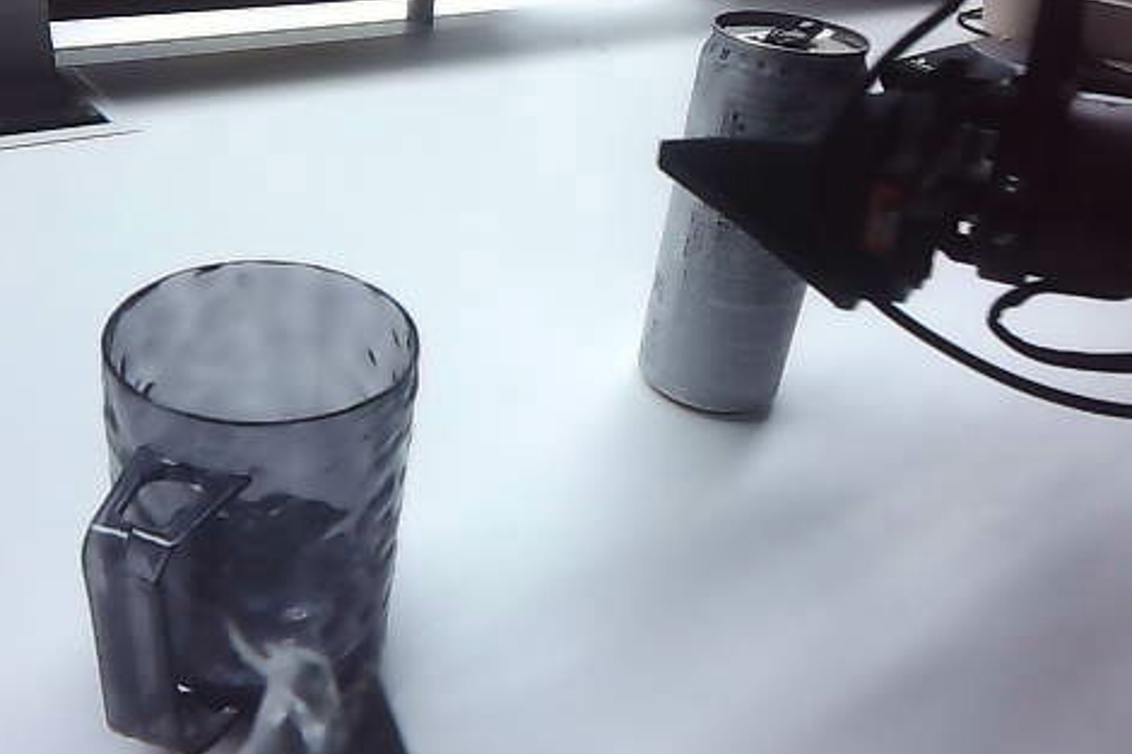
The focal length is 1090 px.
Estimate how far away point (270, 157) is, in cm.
61.0
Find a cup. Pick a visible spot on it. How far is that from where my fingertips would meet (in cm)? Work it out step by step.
Where the fingertips would meet: at (334, 711), depth ~ 9.5 cm
Cup: at (258, 377), depth ~ 31.1 cm
Ahead = object depth - fingertip depth = 31.1 - 9.5 = 21.6 cm
Right of the fingertips ~ -4.3 cm
Down from the fingertips ~ -0.8 cm
Total distance = sqrt(ahead**2 + right**2 + down**2) = sqrt(21.6**2 + (-4.3)**2 + (-0.8)**2) = 22.0 cm
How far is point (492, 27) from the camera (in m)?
0.899
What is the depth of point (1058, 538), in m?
0.377
